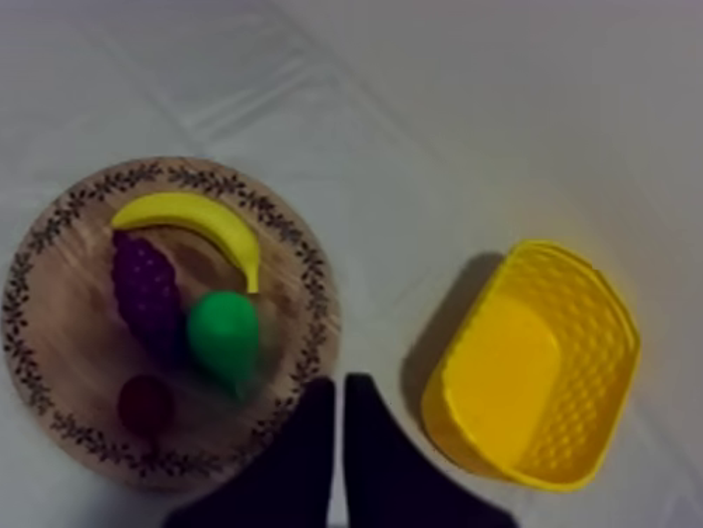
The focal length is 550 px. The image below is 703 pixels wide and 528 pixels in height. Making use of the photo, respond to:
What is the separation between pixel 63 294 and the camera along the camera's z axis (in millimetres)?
431

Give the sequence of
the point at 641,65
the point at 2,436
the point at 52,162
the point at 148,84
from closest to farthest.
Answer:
the point at 2,436
the point at 641,65
the point at 52,162
the point at 148,84

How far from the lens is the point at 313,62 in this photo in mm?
617

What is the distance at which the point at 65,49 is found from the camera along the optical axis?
1.708ft

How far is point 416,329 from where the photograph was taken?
526mm

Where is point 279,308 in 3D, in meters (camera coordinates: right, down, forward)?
(-0.064, 0.039, 0.485)

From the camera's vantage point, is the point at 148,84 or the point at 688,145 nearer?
the point at 688,145

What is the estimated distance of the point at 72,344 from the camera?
0.419m

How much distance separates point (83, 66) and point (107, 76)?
0.034 metres

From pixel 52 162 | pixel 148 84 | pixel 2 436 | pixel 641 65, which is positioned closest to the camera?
pixel 2 436

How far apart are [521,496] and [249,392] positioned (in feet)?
0.945

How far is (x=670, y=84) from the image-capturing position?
0.411 meters

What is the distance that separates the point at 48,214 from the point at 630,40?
55.4cm

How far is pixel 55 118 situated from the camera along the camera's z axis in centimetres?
48.9

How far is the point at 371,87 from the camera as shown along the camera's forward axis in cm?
62.3

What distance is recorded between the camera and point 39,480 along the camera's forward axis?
37.0 cm

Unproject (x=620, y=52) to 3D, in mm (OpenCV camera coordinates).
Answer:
(244, -193, 425)

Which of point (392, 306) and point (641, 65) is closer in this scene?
point (641, 65)

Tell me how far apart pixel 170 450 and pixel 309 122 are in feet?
1.197

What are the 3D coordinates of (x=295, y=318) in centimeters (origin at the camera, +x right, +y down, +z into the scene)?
(-5.0, 4.8, 48.5)

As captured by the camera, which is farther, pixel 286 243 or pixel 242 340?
pixel 286 243

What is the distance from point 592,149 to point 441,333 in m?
0.237

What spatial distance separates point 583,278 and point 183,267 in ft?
1.267
